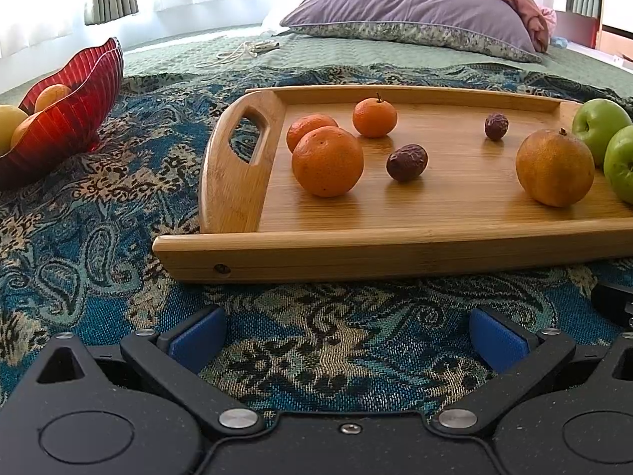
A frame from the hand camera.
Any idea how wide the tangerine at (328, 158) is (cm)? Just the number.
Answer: 4
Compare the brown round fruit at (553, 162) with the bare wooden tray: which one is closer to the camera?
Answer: bare wooden tray
